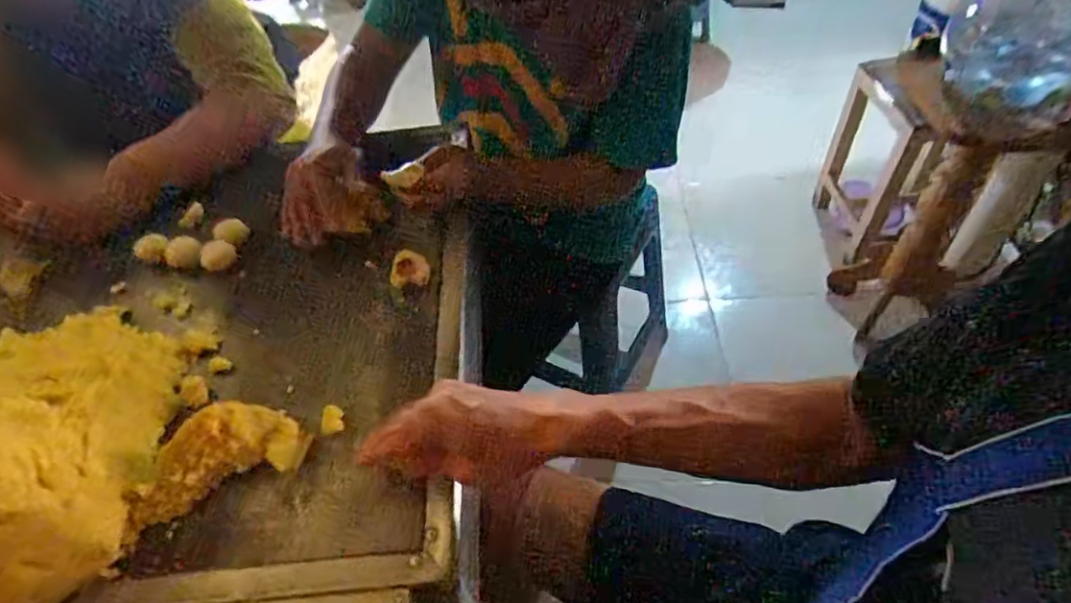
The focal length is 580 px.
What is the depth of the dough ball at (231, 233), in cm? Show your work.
Opposite edges: (211, 232), (251, 232)
Real size: about 4.6 cm
Size in the image = 251 - 211 = 40 px
Distance = focal length * real size / size in the image = 580 * 4.6 / 40 = 66.7 cm
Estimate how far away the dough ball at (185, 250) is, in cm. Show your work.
Opposite edges: (163, 253), (200, 253)
Real size: about 4.2 cm
Size in the image = 200 - 163 = 37 px
Distance = focal length * real size / size in the image = 580 * 4.2 / 37 = 65.8 cm
